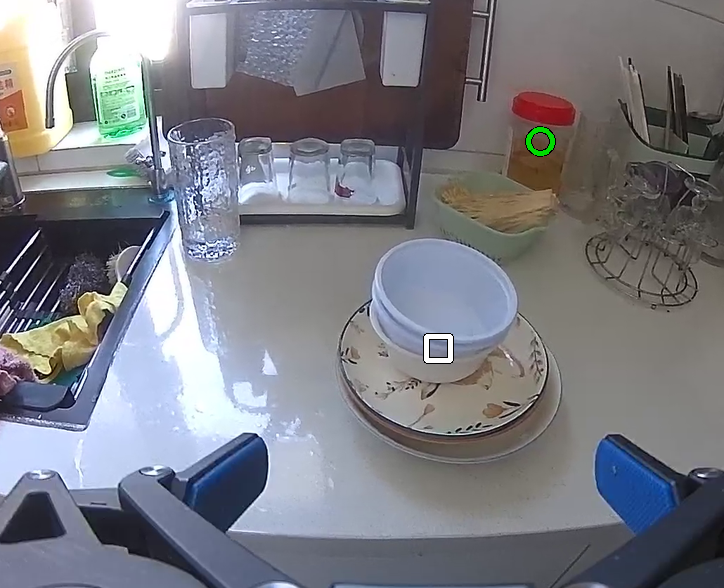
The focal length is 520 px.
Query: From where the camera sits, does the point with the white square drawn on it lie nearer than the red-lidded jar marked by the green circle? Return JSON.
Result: {"estimate": true}
